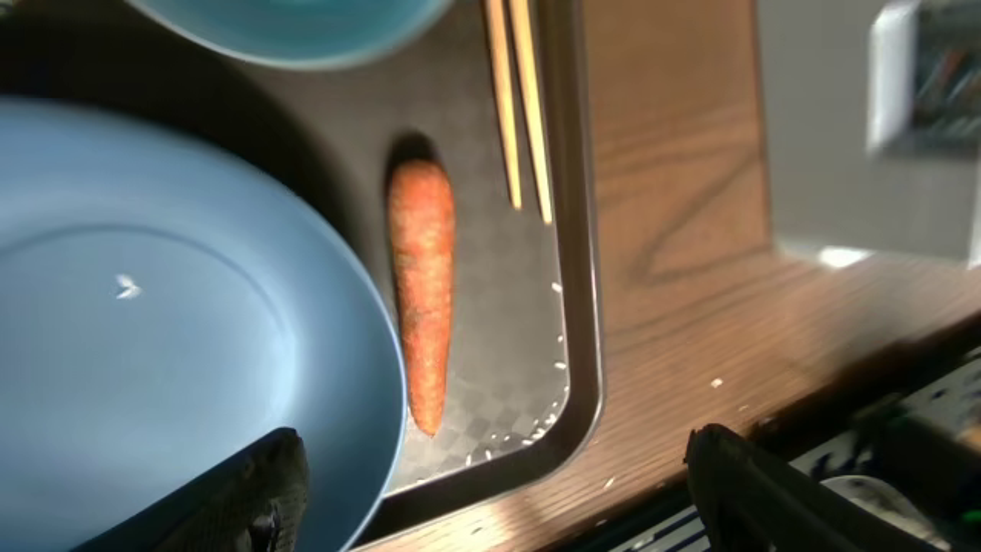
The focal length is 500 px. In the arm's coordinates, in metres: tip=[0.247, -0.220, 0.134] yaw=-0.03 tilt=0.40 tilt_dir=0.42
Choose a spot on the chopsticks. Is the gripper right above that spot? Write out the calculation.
Chopsticks: at (531, 95)
Spot straight below the gripper: (380, 268)
Gap right in the picture: about 0.067 m
Gap up in the picture: about 0.073 m
Picture right, in the arm's axes = (cos(yaw), sin(yaw)) = (cos(-0.03), sin(-0.03)) = (1.000, -0.030)
Picture up, in the arm's axes = (-sin(yaw), cos(yaw)) = (0.030, 1.000)
Move = gap right * picture right + gap up * picture up = 0.067 * (1.000, -0.030) + 0.073 * (0.030, 1.000) = (0.069, 0.071) m
Goal = tip + move = (0.247, -0.220) + (0.069, 0.071) = (0.316, -0.149) m
Length of the move = sqrt(0.069^2 + 0.071^2) = 0.099 m
Lined up (within 0.02 m)? 0.099 >= 0.02, so no
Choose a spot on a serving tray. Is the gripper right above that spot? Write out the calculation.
Serving tray: at (514, 368)
Spot straight below the gripper: (380, 268)
Gap right in the picture: about 0.066 m
Gap up in the picture: about -0.060 m
Picture right, in the arm's axes = (cos(yaw), sin(yaw)) = (cos(-0.03), sin(-0.03)) = (1.000, -0.030)
Picture up, in the arm's axes = (-sin(yaw), cos(yaw)) = (0.030, 1.000)
Move = gap right * picture right + gap up * picture up = 0.066 * (1.000, -0.030) + (-0.060) * (0.030, 1.000) = (0.064, -0.062) m
Goal = tip + move = (0.247, -0.220) + (0.064, -0.062) = (0.311, -0.282) m
Length of the move = sqrt(0.064^2 + (-0.062)^2) = 0.089 m
Lined up (within 0.02 m)? 0.089 >= 0.02, so no
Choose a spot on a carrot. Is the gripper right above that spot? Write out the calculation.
Carrot: at (422, 292)
Spot straight below the gripper: (380, 268)
Gap right in the picture: about 0.014 m
Gap up in the picture: about -0.009 m
Picture right, in the arm's axes = (cos(yaw), sin(yaw)) = (cos(-0.03), sin(-0.03)) = (1.000, -0.030)
Picture up, in the arm's axes = (-sin(yaw), cos(yaw)) = (0.030, 1.000)
Move = gap right * picture right + gap up * picture up = 0.014 * (1.000, -0.030) + (-0.009) * (0.030, 1.000) = (0.014, -0.009) m
Goal = tip + move = (0.247, -0.220) + (0.014, -0.009) = (0.261, -0.229) m
Length of the move = sqrt(0.014^2 + (-0.009)^2) = 0.017 m
Lined up (within 0.02 m)? 0.017 < 0.02, so yes
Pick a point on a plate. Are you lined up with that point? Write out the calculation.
Plate: at (154, 338)
Spot straight below the gripper: (380, 268)
Gap right in the picture: about -0.090 m
Gap up in the picture: about -0.022 m
Picture right, in the arm's axes = (cos(yaw), sin(yaw)) = (cos(-0.03), sin(-0.03)) = (1.000, -0.030)
Picture up, in the arm's axes = (-sin(yaw), cos(yaw)) = (0.030, 1.000)
Move = gap right * picture right + gap up * picture up = -0.090 * (1.000, -0.030) + (-0.022) * (0.030, 1.000) = (-0.091, -0.019) m
Goal = tip + move = (0.247, -0.220) + (-0.091, -0.019) = (0.156, -0.239) m
Length of the move = sqrt((-0.091)^2 + (-0.019)^2) = 0.093 m
Lined up (within 0.02 m)? 0.093 >= 0.02, so no
